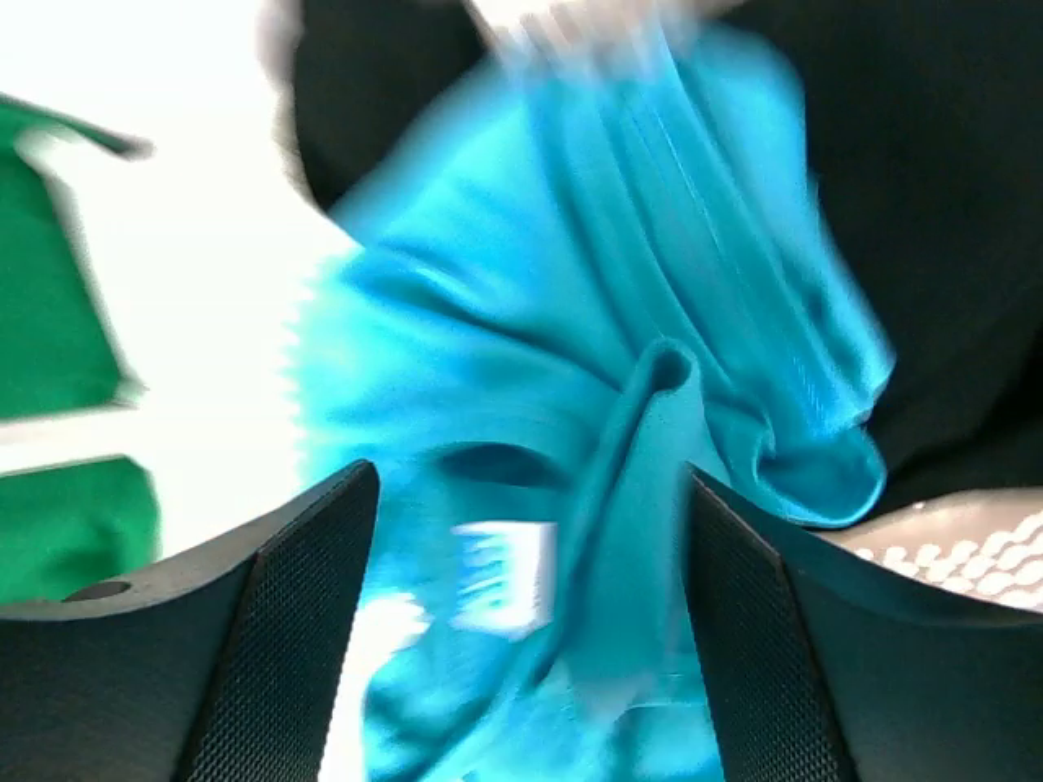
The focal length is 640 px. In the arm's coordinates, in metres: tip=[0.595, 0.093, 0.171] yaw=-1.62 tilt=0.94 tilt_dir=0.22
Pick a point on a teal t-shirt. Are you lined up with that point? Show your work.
Teal t-shirt: at (652, 473)
Going straight down, the gripper lands at: (560, 457)
Error right in the picture ≈ 0.026 m
Error up in the picture ≈ -0.003 m
Picture right, in the arm's axes = (cos(yaw), sin(yaw)) = (cos(-1.62), sin(-1.62)) = (-0.049, -0.999)
Picture up, in the arm's axes = (-sin(yaw), cos(yaw)) = (0.999, -0.049)
Move = error right × picture right + error up × picture up = 0.026 × (-0.049, -0.999) + (-0.003) × (0.999, -0.049) = (-0.004, -0.026) m
Goal = tip + move = (0.595, 0.093) + (-0.004, -0.026) = (0.591, 0.067) m
Length of the move = √((-0.004)² + (-0.026)²) = 0.026 m
Lined up (within 0.02 m)? 0.026 ≥ 0.02, so no
